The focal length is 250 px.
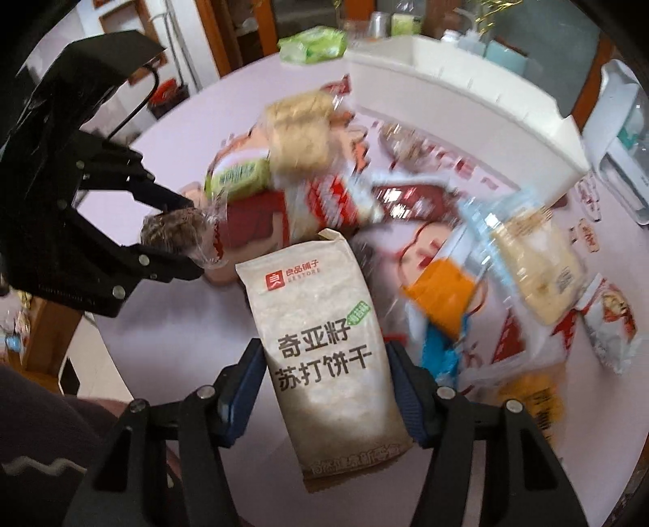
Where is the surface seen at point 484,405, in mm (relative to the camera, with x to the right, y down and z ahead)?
(58, 46, 67)

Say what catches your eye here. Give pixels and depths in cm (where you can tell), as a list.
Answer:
- green tissue pack (312, 45)
- white appliance (625, 162)
- orange pack (438, 296): 14.6 cm
- long white tray (467, 93): 16.2 cm

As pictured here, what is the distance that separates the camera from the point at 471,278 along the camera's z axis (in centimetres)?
15.0

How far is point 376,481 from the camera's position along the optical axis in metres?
0.13

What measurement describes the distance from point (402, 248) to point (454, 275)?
54 millimetres

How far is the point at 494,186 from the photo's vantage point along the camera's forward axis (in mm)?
215

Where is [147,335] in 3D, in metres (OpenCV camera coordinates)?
(-0.161, 0.051, 0.180)

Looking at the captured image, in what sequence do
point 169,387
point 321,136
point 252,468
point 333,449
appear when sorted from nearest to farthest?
point 333,449 < point 252,468 < point 169,387 < point 321,136

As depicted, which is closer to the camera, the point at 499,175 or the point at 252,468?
the point at 252,468

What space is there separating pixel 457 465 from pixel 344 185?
20.2 centimetres

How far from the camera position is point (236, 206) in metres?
0.22

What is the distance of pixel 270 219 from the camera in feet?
0.70

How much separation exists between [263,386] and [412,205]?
18.7 centimetres

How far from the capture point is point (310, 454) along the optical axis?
0.09 metres

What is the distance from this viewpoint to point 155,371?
0.17 m

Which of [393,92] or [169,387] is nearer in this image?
[169,387]

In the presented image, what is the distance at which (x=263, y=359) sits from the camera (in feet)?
0.35

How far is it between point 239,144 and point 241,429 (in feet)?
1.00
